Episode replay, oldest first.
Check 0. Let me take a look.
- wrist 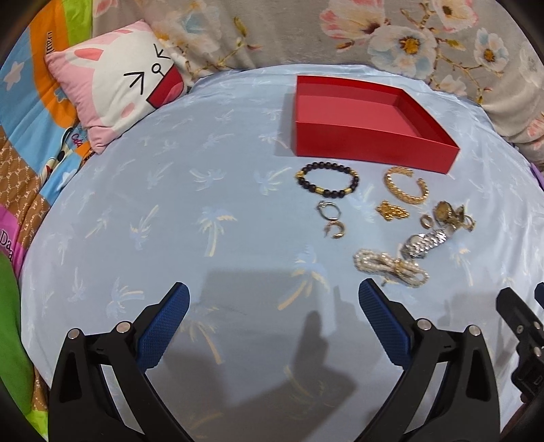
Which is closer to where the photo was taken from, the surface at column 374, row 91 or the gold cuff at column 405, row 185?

the gold cuff at column 405, row 185

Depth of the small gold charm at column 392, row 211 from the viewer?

19.4 centimetres

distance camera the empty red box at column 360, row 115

33.0 centimetres

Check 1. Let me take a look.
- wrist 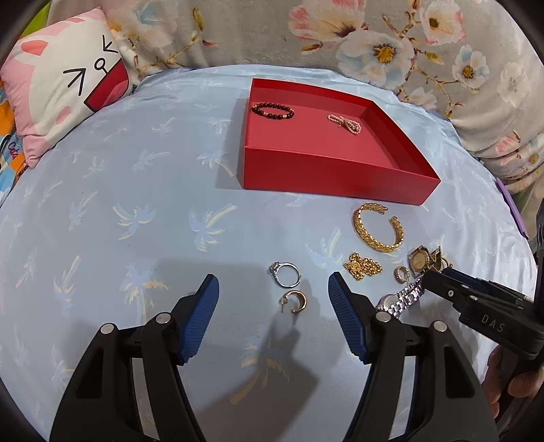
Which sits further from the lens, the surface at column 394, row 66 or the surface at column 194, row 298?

the surface at column 394, row 66

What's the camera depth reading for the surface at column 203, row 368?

10.7 centimetres

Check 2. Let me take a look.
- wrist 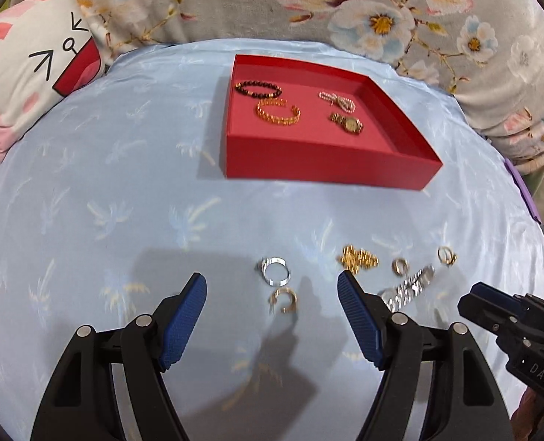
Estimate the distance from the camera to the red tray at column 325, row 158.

19.0 centimetres

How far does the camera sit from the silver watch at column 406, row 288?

16.6 centimetres

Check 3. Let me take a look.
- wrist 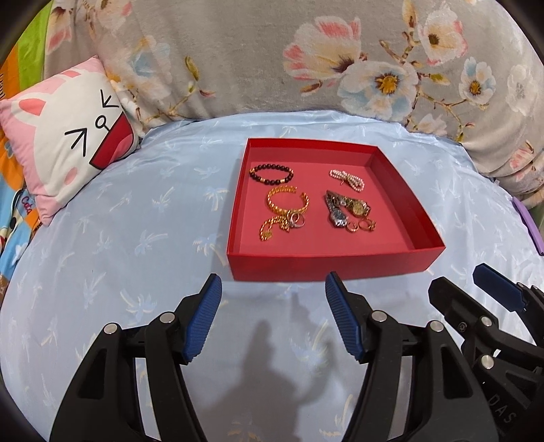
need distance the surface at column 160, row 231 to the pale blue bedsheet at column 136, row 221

5.4 centimetres

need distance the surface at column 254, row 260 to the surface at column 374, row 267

12.2 centimetres

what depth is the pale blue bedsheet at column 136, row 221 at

26.3 centimetres

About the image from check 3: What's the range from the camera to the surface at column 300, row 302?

19.5 centimetres

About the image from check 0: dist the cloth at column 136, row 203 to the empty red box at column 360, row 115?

39.4 centimetres

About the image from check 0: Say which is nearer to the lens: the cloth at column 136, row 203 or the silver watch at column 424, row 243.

the silver watch

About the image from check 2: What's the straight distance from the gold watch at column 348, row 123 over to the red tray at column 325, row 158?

12.8 centimetres

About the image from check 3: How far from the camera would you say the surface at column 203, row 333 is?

8.0 centimetres

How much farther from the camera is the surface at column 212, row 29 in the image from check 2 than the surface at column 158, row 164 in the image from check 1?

15.9 centimetres

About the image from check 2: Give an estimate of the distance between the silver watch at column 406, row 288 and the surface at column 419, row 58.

63.2 centimetres

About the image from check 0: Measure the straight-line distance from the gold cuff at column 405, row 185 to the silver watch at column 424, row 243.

8.7 centimetres

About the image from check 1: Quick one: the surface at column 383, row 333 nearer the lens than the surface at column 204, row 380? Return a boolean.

true

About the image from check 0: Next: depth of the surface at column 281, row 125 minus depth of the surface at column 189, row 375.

19.7 centimetres

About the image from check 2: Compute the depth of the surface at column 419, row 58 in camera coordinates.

40.6 centimetres

